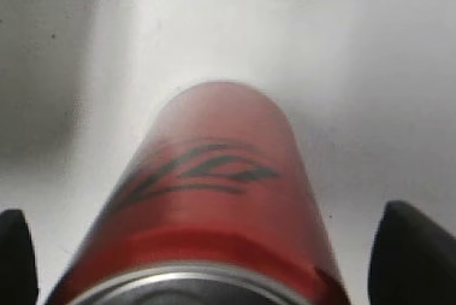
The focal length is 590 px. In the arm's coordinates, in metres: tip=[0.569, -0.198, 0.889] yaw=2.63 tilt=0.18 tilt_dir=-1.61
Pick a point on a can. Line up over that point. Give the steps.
Can: pixel (208, 177)
Spot straight below the gripper: (205, 255)
Gap right in the image ≈ 0.001 m
Gap up in the image ≈ 0.017 m
Image right, in the arm's axes = (cos(yaw), sin(yaw)) = (cos(2.63), sin(2.63)) = (-0.872, 0.490)
Image up, in the arm's axes = (-sin(yaw), cos(yaw)) = (-0.490, -0.872)
Move = gap right × image right + gap up × image up = 0.001 × (-0.872, 0.490) + 0.017 × (-0.490, -0.872) = (-0.009, -0.014) m
New position = tip + move = (0.569, -0.198) + (-0.009, -0.014) = (0.560, -0.212) m
Distance to move = √((-0.009)² + (-0.014)²) = 0.017 m
Lined up to begin with (within 0.02 m)? 0.017 < 0.02, so yes
